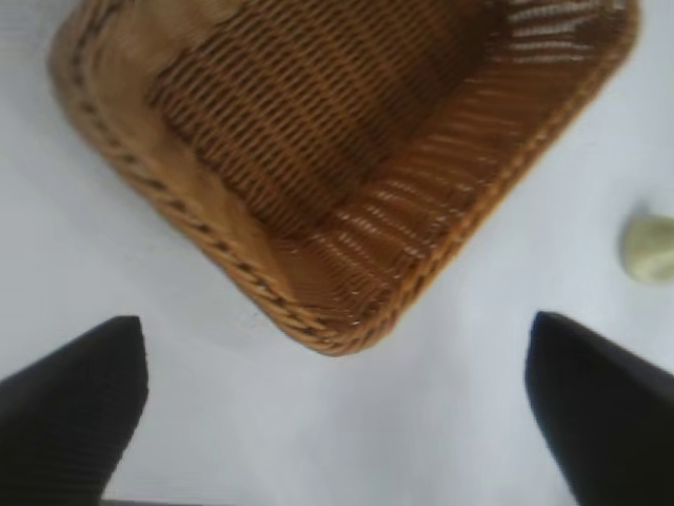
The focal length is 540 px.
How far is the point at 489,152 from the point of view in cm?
30.1

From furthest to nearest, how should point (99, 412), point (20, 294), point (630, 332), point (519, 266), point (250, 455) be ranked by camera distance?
point (630, 332) → point (519, 266) → point (250, 455) → point (20, 294) → point (99, 412)

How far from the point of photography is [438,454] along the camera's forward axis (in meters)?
0.418

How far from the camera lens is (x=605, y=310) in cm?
47.0

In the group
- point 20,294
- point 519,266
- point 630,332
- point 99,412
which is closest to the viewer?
point 99,412

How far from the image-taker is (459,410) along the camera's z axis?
42.0 cm

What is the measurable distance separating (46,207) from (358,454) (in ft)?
0.848

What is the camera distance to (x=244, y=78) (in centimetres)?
29.8

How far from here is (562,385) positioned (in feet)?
0.355

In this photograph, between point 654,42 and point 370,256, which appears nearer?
point 370,256

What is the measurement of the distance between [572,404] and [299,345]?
261 mm

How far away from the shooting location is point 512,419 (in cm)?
44.5

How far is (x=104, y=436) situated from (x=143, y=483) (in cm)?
25.5

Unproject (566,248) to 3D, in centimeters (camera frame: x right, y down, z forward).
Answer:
(17.8, 0.8, 43.9)

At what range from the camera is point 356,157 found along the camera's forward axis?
0.334 metres

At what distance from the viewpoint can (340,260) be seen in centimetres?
30.1

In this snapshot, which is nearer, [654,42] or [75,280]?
[75,280]

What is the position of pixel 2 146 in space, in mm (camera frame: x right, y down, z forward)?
(-170, -46, 274)

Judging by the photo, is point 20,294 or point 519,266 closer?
point 20,294

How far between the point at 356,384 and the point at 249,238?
0.527 feet

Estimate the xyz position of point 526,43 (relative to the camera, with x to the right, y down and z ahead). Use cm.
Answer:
(11.5, -12.3, 34.4)

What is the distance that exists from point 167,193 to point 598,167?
0.356 meters

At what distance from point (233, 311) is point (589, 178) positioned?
298 mm
